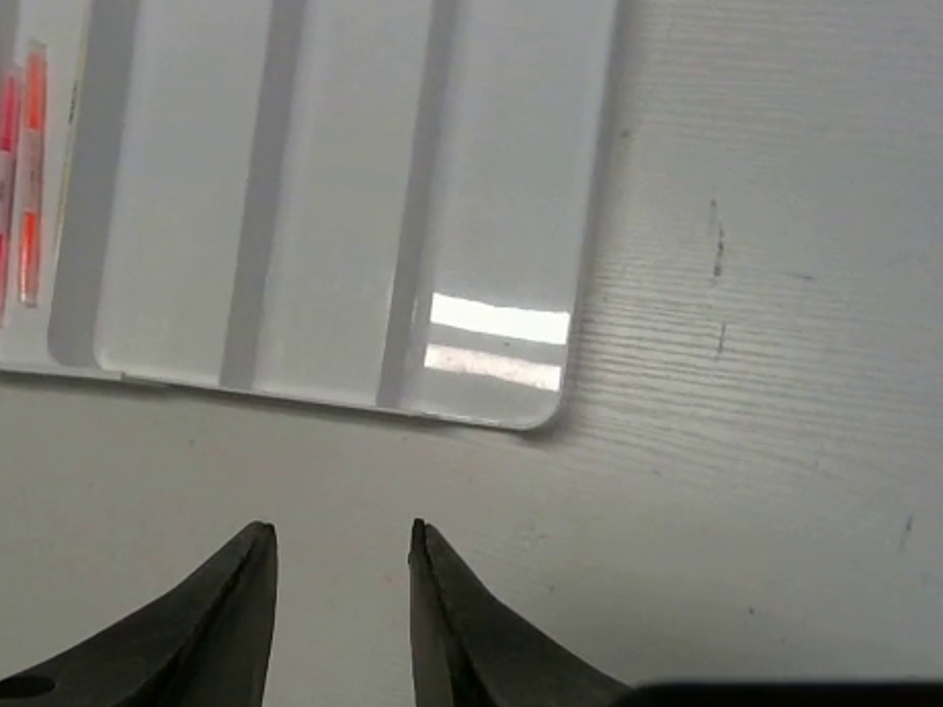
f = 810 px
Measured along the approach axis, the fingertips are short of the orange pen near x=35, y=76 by 37.9 cm.
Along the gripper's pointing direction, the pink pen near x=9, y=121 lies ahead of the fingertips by 36.2 cm.
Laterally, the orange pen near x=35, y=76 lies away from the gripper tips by 19.4 cm to the left.
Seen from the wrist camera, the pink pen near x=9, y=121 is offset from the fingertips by 21.1 cm to the left.
